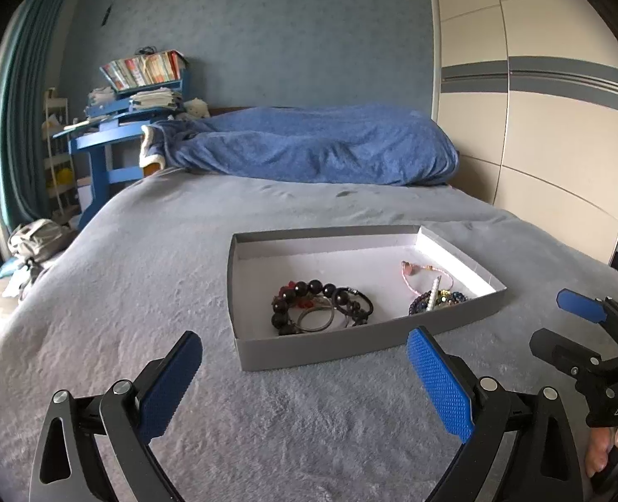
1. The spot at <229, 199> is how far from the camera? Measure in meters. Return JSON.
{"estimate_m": 0.611}
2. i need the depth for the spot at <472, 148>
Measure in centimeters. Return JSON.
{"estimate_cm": 144.2}
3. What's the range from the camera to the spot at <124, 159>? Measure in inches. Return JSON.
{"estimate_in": 57.8}
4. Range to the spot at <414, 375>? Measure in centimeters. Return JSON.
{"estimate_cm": 17.4}
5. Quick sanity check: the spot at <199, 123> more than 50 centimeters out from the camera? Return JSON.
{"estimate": true}
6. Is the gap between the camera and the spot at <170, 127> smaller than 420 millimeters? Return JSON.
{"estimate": false}
